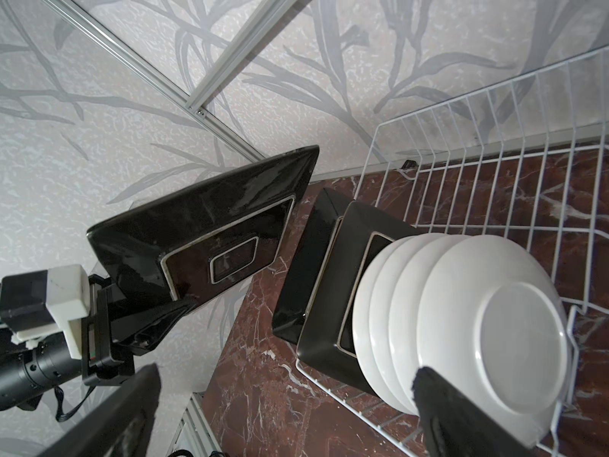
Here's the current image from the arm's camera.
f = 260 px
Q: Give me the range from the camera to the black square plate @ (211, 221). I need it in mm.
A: 210
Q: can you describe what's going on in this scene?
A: a robot gripper on the left is holding a dark, glossy angular dish up near a patterned wall. to the right, a white wire rack holds a stack of white round dishes next to some dark ones. it all sits on a reddish-brown marbled surface.
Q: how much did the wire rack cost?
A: i can't tell the price of the rack from a photo.
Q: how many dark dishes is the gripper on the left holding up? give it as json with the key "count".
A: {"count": 1}
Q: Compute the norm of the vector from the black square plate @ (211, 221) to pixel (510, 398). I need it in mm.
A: 301
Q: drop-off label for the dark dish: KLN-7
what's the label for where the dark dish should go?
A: it's KLN-7
